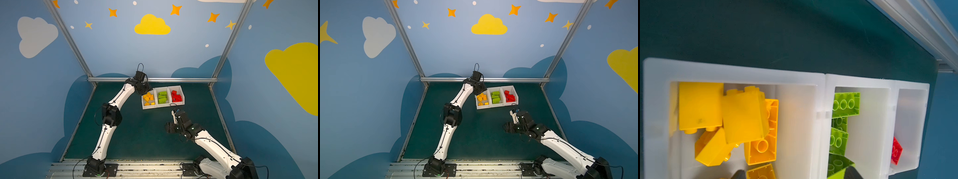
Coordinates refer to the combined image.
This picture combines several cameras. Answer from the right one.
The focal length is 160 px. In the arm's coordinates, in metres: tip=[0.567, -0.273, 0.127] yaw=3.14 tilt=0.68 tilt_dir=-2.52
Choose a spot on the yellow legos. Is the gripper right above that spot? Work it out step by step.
Yellow legos: pixel (741, 115)
Where the gripper would land: (761, 133)
Error right in the picture ≈ -0.015 m
Error up in the picture ≈ 0.015 m
Picture right, in the arm's axes = (cos(yaw), sin(yaw)) = (cos(3.14), sin(3.14)) = (-1.000, 0.002)
Picture up, in the arm's axes = (-sin(yaw), cos(yaw)) = (-0.002, -1.000)
Move = error right × picture right + error up × picture up = -0.015 × (-1.000, 0.002) + 0.015 × (-0.002, -1.000) = (0.015, -0.015) m
Target = tip + move = (0.567, -0.273) + (0.015, -0.015) = (0.582, -0.288) m
Distance to move = √(0.015² + (-0.015)²) = 0.021 m
Lined up (within 0.02 m)? 0.021 ≥ 0.02, so no
